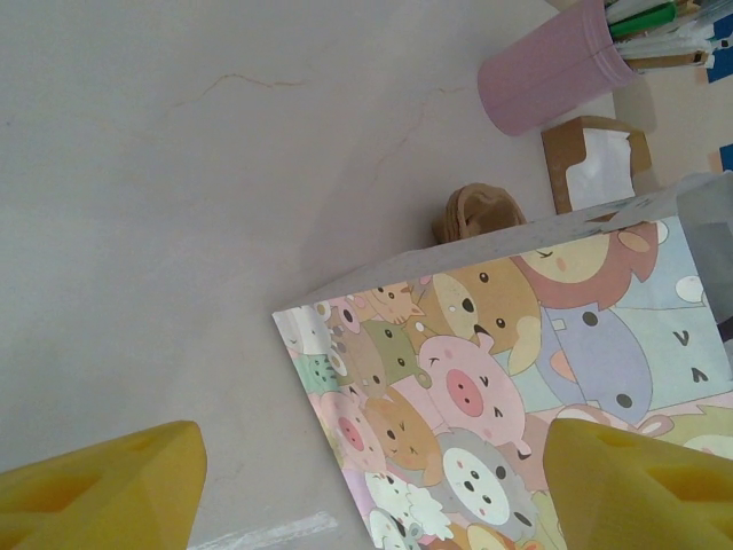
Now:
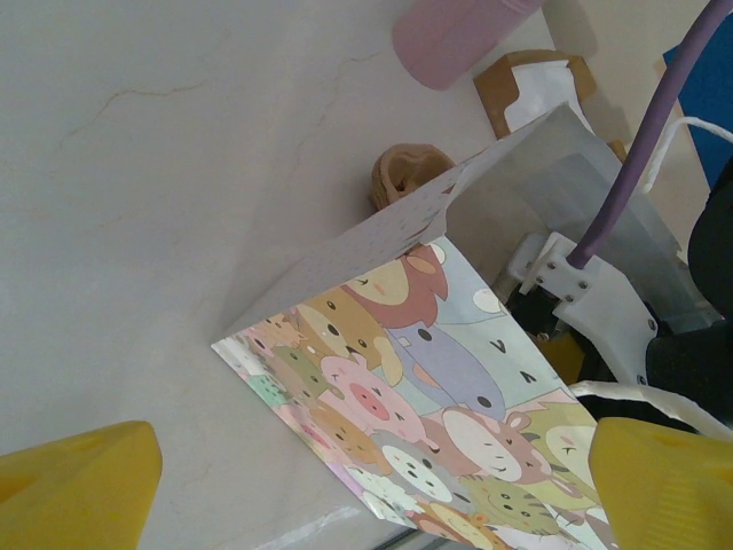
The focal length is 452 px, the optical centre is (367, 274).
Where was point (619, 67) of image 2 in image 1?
[674, 149]
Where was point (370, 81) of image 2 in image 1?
[452, 114]
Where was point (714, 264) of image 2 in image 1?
moved
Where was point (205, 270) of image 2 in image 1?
[274, 267]
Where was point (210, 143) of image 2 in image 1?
[300, 142]
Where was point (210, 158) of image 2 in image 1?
[298, 157]
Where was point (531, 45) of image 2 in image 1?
[596, 110]
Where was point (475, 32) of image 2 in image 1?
[564, 91]
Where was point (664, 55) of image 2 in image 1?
[721, 149]
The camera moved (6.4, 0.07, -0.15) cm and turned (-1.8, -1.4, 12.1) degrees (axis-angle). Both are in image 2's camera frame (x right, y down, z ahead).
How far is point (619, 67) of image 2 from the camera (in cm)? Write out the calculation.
In image 1: (674, 149)
Lens distortion: small
Corrected for the turn = (674, 149) rotated by (1.8, 1.4, -12.1) degrees = (658, 67)
Parallax in x = 658 - 619 = 39 px
Pixels from centre = 658 - 367 = 291 px
Depth = (focal length * move right - pixels from centre * move ahead) / parallax = (452 * 6.4 - 291 * (-0.15)) / 39 = (2892.8 - (-43.65)) / 39 = 2936.45 / 39 = 75.3 cm
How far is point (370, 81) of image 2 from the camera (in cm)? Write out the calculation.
In image 1: (452, 114)
Lens distortion: small
Corrected for the turn = (452, 114) rotated by (1.8, 1.4, -12.1) degrees = (427, 82)
Parallax in x = 427 - 370 = 57 px
Pixels from centre = 427 - 367 = 60 px
Depth = (focal length * move right - pixels from centre * move ahead) / parallax = (452 * 6.4 - 60 * (-0.15)) / 57 = (2892.8 - (-9)) / 57 = 2901.8 / 57 = 50.9 cm
